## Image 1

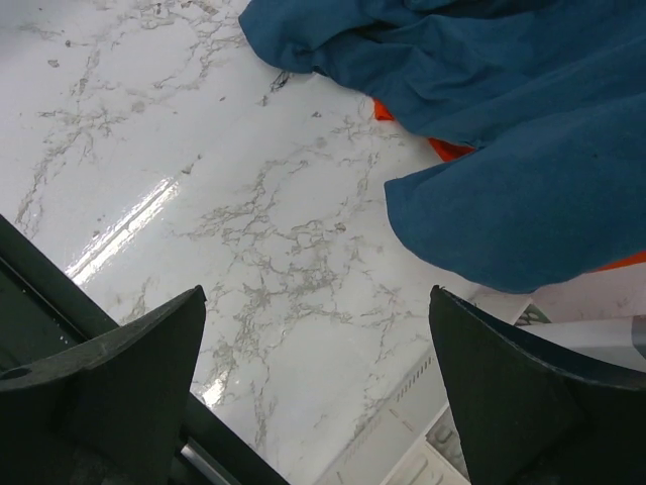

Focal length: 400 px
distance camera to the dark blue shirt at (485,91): 36.2 cm.
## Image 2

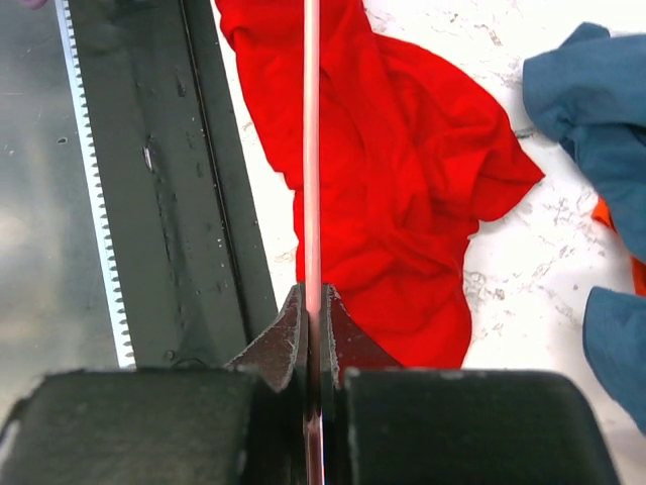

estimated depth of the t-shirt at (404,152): 37.6 cm.
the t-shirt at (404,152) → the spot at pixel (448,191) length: 5.6 cm.
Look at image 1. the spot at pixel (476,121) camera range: 31.9 cm.
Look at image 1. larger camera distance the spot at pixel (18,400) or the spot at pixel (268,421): The spot at pixel (268,421).
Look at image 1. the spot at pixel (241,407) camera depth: 39.7 cm.
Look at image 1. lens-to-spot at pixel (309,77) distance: 44.0 cm.
